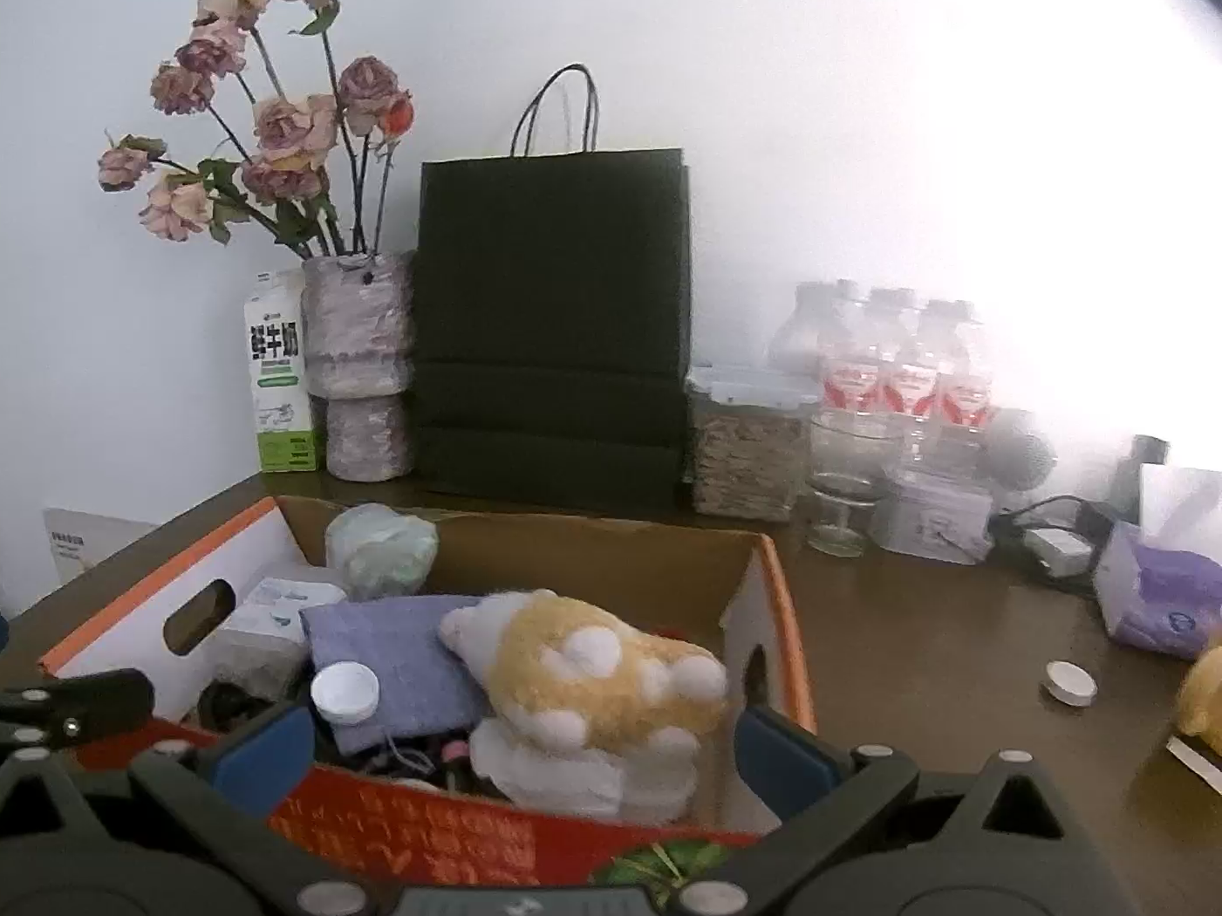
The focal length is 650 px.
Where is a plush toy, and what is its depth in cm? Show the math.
Position in the image: (575, 679)
Opposite edges: (549, 752), (604, 611)
Apparent size = sqrt((604 - 549)^2 + (752 - 611)^2) = 151 px
Physical size ≈ 5.9 cm
Distance = focal length * physical size / apparent size = 650 * 5.9 / 151 = 25.4 cm
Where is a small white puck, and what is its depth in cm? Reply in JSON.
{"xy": [1069, 682], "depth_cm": 30.8}
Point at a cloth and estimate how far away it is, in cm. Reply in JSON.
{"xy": [429, 694], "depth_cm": 29.5}
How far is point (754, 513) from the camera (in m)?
0.569
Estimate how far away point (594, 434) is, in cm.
57.6
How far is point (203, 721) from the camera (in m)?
0.309
